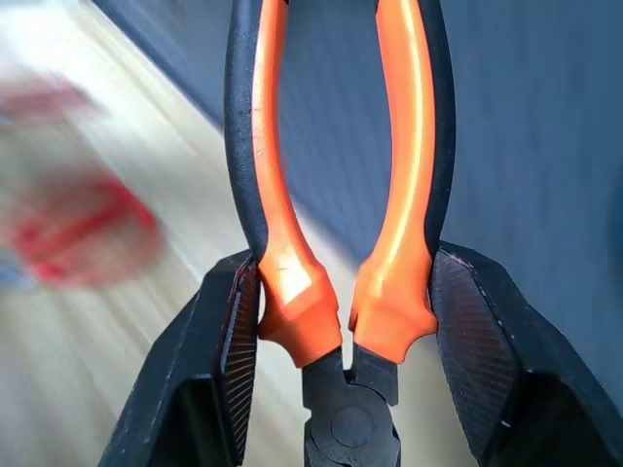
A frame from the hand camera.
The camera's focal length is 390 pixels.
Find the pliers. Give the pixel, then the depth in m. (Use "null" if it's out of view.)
(x=396, y=282), 0.083 meters
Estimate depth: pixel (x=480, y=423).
0.070 meters
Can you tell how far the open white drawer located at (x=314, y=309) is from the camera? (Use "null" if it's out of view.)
null
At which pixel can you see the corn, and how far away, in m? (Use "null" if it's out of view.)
null
